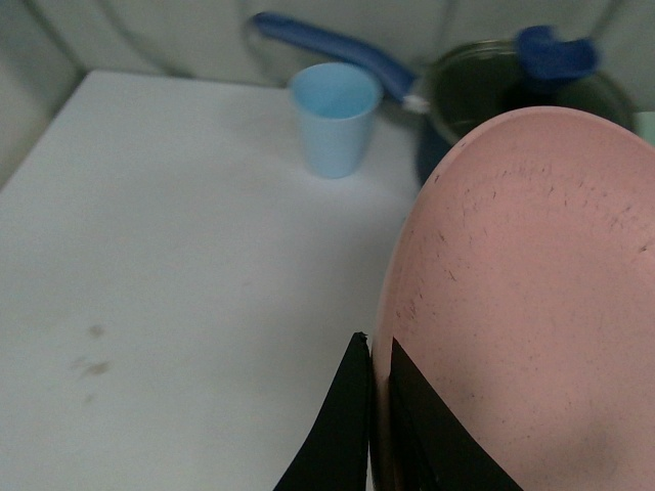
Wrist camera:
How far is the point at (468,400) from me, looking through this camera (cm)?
12.4 cm

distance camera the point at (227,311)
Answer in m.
0.329 m

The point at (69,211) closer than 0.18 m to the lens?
no

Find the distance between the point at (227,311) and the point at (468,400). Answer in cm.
24.0 cm

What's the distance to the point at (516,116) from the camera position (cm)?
14.1 cm

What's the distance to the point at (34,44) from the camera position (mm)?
413 mm

